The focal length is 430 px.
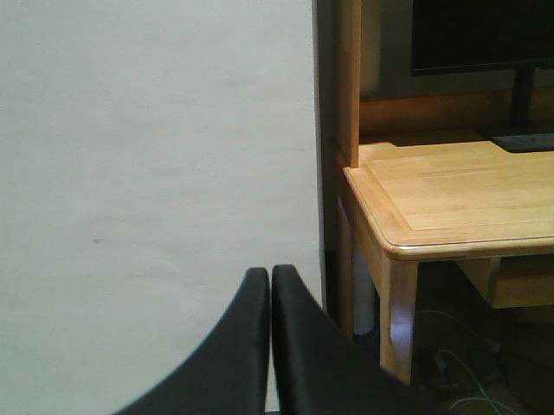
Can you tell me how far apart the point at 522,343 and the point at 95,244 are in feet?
4.131

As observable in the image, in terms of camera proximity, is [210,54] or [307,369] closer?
[307,369]

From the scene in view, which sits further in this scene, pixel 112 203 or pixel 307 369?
pixel 112 203

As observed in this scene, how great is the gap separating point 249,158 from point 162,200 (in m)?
0.192

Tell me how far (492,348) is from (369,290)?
48.9 cm

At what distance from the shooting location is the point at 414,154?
2.832 feet

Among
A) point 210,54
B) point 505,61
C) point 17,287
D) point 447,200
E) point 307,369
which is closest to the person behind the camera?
point 307,369

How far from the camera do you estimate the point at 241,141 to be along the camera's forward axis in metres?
0.798

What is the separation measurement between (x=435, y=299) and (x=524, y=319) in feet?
0.879

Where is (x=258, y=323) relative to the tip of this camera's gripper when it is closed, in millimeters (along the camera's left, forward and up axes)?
(2, -34, 3)

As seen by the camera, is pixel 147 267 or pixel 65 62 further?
pixel 147 267

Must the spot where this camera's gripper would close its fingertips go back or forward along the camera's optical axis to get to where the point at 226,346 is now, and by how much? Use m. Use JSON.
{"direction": "back", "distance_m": 0.042}

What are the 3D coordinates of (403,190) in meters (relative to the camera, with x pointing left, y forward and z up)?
(-0.220, 0.702, -0.004)

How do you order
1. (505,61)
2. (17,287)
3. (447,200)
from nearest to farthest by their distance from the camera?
(447,200)
(505,61)
(17,287)

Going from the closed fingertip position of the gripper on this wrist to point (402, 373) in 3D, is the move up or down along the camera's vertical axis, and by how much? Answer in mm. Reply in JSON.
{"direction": "down", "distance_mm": 249}

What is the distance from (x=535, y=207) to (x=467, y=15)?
375mm

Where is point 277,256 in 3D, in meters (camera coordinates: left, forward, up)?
(-0.019, 0.888, -0.141)

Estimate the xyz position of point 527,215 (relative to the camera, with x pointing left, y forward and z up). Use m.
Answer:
(-0.356, 0.597, -0.038)

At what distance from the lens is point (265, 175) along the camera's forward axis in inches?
32.36

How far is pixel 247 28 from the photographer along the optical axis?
2.380 ft

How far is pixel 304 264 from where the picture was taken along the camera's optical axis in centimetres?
89.6

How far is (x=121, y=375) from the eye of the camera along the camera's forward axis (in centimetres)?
101.2

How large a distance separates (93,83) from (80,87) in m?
0.026

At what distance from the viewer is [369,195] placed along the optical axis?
2.283 feet

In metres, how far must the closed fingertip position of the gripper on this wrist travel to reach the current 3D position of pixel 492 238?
0.516

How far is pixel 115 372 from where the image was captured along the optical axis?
100.8cm

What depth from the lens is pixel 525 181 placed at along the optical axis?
700 millimetres
